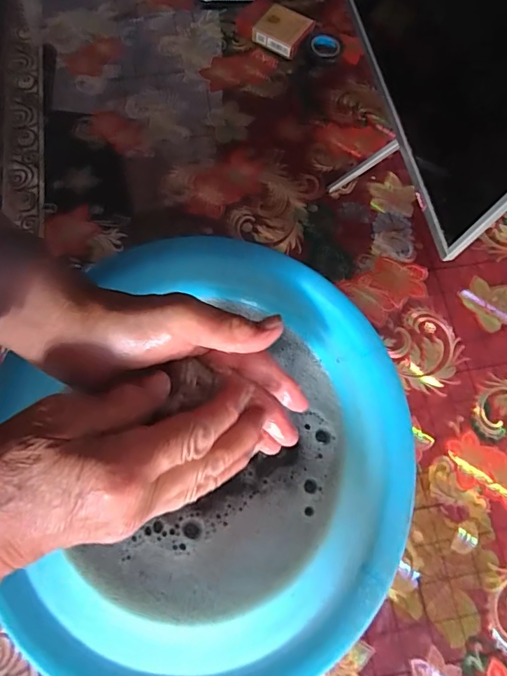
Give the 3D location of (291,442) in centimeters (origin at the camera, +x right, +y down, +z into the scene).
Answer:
(2.8, 6.7, 37.5)

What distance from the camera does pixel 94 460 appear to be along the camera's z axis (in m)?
0.257

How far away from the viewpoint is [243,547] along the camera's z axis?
406 mm

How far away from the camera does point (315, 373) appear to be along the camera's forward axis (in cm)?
44.2

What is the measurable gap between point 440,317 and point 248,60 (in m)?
0.394

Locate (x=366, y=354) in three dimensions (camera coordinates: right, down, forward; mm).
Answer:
(88, 4, 380)

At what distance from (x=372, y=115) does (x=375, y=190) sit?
106mm

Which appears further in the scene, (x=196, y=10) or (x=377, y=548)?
(x=196, y=10)

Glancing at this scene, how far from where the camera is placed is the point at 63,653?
336mm

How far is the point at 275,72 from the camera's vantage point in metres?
0.548

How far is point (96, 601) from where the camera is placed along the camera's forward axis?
0.386 meters

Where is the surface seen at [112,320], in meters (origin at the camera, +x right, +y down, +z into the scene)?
(-0.084, -0.017, 0.284)

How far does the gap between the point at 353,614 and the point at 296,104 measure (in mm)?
496

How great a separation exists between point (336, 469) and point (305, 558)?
6.8 cm

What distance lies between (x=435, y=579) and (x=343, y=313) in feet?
0.758

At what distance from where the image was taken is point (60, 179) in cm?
50.0

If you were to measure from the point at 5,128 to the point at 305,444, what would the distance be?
47.7 cm

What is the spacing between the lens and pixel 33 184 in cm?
50.0

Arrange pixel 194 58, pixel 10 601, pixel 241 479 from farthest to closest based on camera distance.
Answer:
pixel 194 58 > pixel 241 479 > pixel 10 601

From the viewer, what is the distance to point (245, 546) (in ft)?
1.335

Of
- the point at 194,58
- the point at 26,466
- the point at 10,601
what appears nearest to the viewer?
the point at 26,466

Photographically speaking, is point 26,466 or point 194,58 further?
point 194,58

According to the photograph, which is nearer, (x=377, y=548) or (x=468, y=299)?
(x=377, y=548)
